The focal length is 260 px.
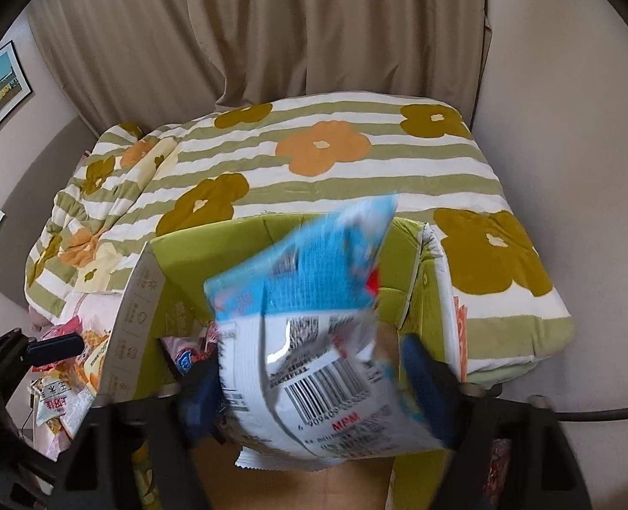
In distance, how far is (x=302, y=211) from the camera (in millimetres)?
616

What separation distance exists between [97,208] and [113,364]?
95.1 cm

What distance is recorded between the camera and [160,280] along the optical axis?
22.2cm

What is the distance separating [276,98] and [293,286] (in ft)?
4.214

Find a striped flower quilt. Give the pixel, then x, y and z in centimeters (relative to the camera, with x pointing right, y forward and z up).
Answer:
(326, 149), at (3.5, 73.0, 31.4)

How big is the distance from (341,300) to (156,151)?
3.721 ft

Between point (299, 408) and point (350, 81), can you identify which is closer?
point (299, 408)

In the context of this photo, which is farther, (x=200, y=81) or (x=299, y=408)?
(x=200, y=81)

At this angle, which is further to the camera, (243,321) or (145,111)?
(145,111)

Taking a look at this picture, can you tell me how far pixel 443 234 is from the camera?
0.479 metres

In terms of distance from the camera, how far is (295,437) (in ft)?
0.252

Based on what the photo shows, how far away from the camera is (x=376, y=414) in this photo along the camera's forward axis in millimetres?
74

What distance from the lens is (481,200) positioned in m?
0.525

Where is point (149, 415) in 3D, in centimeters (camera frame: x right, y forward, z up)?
(-5.1, 5.6, -4.8)

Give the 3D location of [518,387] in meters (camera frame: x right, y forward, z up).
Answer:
(0.552, 0.469, -0.347)

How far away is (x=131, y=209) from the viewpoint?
0.768 metres

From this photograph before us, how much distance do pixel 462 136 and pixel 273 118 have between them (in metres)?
0.675

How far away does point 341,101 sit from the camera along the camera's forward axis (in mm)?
867
